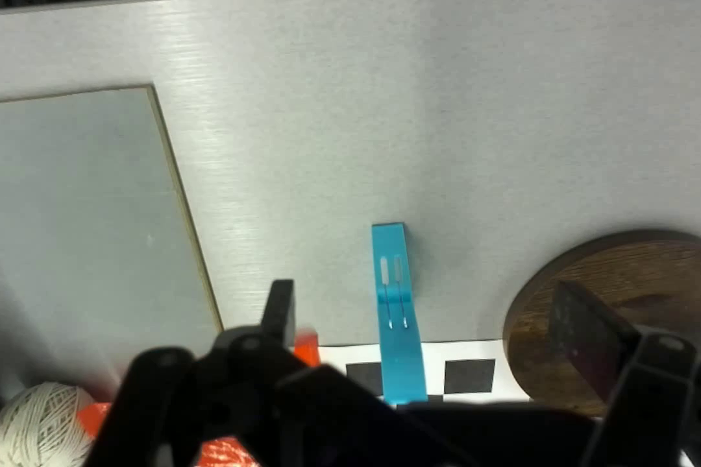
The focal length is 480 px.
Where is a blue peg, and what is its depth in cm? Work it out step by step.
Location: (396, 315)
Edge pixels: (377, 315), (415, 311)
Apparent size = sqrt((415 - 377)^2 + (315 - 311)^2) = 38 px
Actual size ≈ 2.2 cm
Distance = focal length * actual size / apparent size = 480 * 2.2 / 38 = 27.8 cm
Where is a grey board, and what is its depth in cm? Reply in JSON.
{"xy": [54, 207], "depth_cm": 34.0}
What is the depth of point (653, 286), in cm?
31.7
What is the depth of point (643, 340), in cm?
11.6
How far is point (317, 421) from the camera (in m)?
0.084
